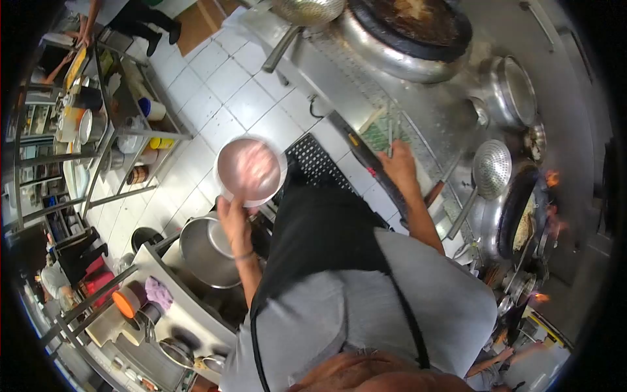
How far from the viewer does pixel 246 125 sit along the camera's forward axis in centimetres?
133.3

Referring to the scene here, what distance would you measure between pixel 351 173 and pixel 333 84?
2.915 ft

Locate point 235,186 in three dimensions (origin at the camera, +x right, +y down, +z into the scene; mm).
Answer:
(-201, -5, 516)

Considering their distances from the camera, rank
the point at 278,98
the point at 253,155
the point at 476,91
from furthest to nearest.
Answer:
the point at 278,98, the point at 476,91, the point at 253,155

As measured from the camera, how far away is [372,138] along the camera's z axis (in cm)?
55.4

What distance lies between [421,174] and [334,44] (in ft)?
1.70

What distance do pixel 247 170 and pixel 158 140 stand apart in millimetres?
938

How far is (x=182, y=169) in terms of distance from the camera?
135.7cm

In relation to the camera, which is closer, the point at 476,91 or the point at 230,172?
the point at 230,172

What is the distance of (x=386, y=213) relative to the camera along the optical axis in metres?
1.42

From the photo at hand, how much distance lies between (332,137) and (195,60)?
1.32 meters

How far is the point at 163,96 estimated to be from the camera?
127.1 cm

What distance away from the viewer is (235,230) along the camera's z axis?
1.424 feet

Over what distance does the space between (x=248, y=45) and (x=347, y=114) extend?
4.066ft

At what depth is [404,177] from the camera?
0.43m

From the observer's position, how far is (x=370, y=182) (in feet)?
4.65

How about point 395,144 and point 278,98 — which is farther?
point 278,98

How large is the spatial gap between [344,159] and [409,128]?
2.580 ft

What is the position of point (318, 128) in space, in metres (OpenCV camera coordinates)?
(0.053, -0.413, 1.333)

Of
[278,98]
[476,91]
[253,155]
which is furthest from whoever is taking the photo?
[278,98]

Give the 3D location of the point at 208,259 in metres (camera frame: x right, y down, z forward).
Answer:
(-0.590, 0.409, 1.009)

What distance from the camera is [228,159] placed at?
48.9cm
